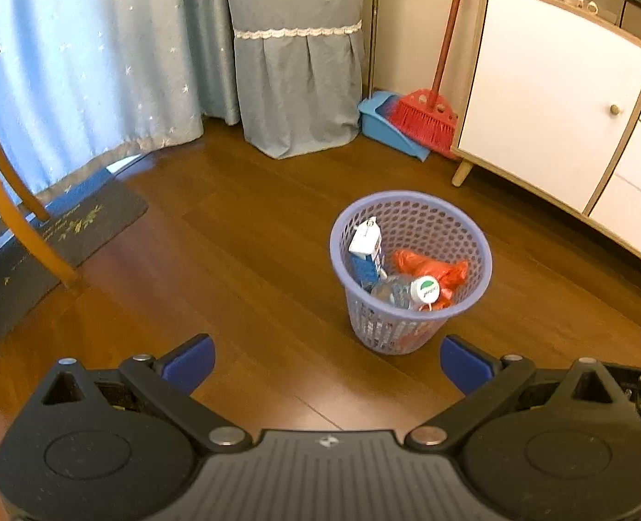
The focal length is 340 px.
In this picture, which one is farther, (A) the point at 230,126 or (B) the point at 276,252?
(A) the point at 230,126

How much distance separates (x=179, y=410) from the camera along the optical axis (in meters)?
0.067

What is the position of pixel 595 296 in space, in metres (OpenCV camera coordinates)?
(0.649, 0.090, 0.612)

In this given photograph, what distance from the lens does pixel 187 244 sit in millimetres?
732

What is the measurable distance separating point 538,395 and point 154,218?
87.5cm

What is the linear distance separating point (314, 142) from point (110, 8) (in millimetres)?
755

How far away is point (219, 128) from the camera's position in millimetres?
1069

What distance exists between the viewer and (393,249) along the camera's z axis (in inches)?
22.82

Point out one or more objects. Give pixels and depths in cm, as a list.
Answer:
- basket [434,205]: 51.4 cm

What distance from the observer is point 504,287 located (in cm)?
64.2

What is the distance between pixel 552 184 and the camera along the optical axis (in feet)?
2.095

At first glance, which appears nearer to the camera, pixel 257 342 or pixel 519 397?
pixel 519 397

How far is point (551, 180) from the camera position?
634 mm

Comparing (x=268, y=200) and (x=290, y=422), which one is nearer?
(x=290, y=422)

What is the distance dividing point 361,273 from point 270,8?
66.4 cm

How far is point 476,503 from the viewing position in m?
0.040

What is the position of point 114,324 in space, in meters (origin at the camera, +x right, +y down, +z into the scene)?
(-0.415, 0.130, 0.588)

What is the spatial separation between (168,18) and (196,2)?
9.5cm
